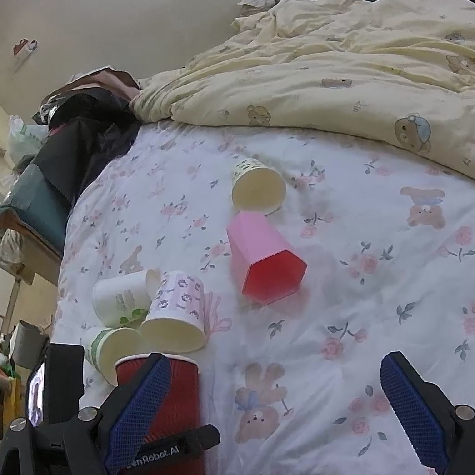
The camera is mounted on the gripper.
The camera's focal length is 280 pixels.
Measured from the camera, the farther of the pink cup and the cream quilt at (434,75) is the cream quilt.
